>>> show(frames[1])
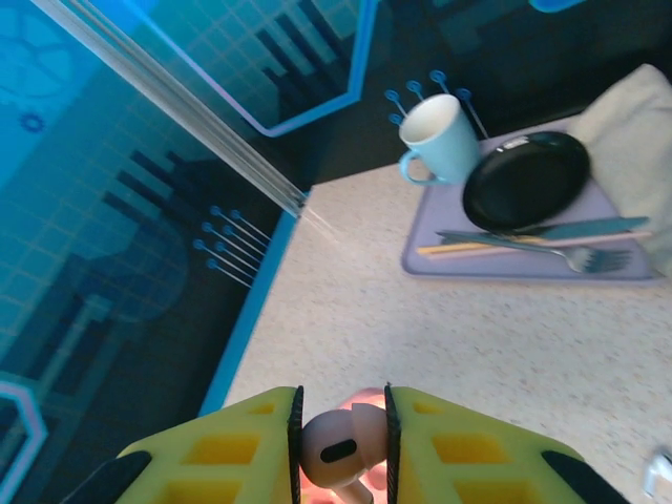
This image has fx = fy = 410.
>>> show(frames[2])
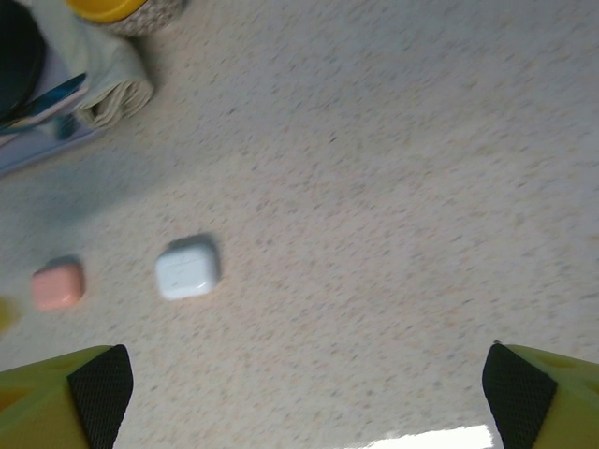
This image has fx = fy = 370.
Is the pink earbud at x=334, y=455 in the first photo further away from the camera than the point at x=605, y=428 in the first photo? no
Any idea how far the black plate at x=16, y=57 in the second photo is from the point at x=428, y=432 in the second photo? 0.571 meters
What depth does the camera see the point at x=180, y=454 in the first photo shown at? 0.063 meters
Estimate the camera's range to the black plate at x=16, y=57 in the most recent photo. 0.423 meters
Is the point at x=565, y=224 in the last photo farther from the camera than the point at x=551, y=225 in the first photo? no
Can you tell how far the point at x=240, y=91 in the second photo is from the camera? 0.338 meters
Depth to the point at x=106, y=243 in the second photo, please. 0.375 meters
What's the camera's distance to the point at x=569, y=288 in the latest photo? 0.243 meters
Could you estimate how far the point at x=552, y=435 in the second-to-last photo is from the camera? 0.357 meters
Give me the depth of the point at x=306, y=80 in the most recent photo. 0.317 meters
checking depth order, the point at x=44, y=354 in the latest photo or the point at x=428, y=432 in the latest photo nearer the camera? the point at x=428, y=432 in the latest photo
